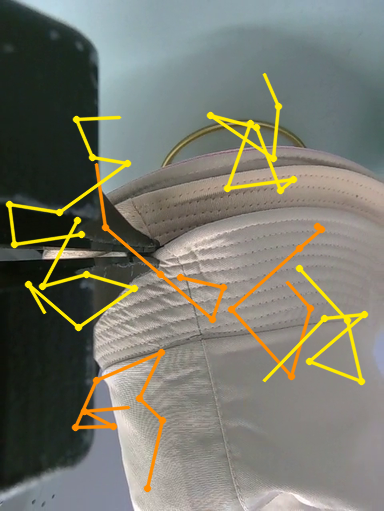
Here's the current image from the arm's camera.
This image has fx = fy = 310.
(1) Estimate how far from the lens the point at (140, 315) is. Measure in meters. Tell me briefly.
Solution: 0.149 meters or so.
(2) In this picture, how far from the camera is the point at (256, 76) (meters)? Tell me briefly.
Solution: Close to 0.213 meters.
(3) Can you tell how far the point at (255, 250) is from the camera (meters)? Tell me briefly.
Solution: 0.144 meters.
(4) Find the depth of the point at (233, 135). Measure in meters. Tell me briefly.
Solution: Close to 0.254 meters.
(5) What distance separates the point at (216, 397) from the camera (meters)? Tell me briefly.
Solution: Maybe 0.146 meters.
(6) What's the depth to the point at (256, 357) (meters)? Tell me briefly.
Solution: Roughly 0.148 meters.
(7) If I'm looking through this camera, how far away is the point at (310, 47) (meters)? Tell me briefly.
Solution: About 0.196 meters.
